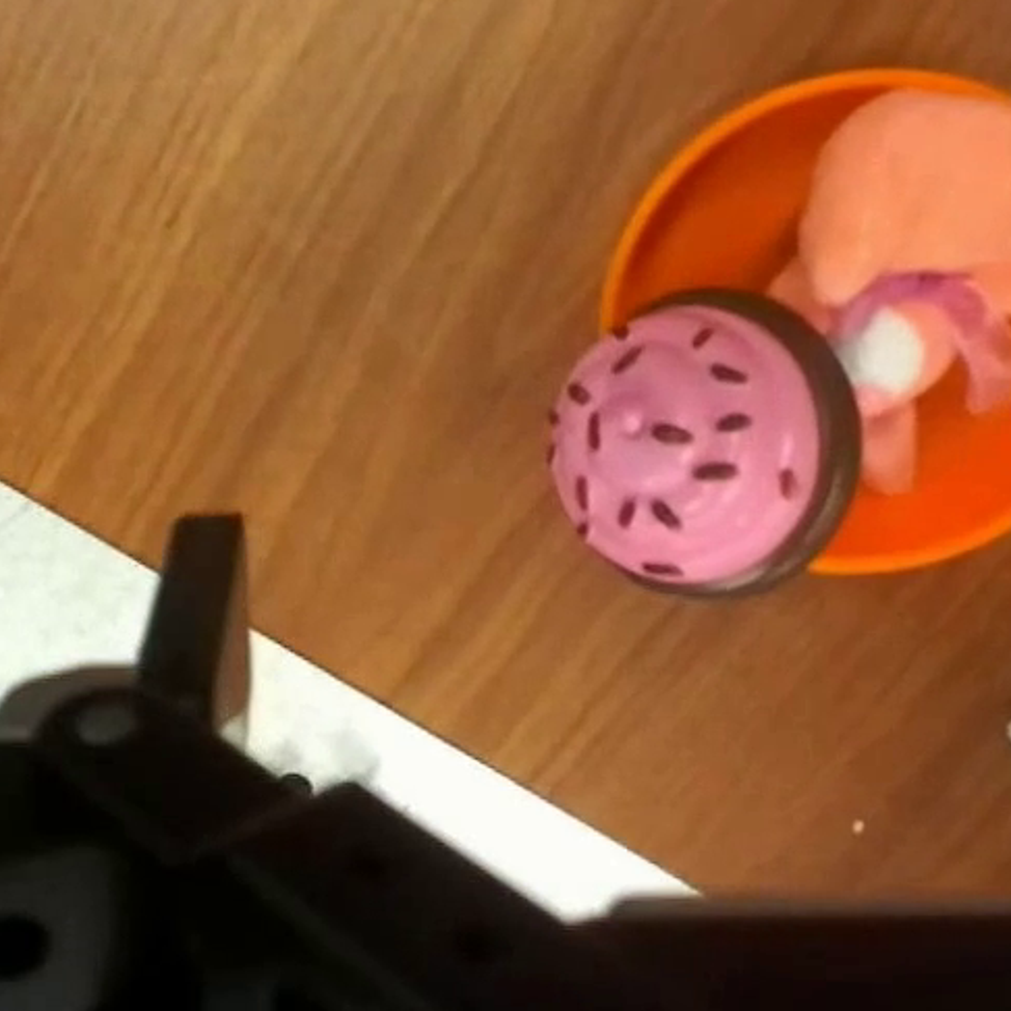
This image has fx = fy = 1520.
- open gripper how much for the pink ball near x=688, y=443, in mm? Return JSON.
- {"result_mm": 47}
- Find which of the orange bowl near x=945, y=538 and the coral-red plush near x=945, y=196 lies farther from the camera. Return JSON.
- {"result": "orange bowl"}
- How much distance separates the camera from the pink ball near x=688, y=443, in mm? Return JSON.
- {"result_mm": 222}
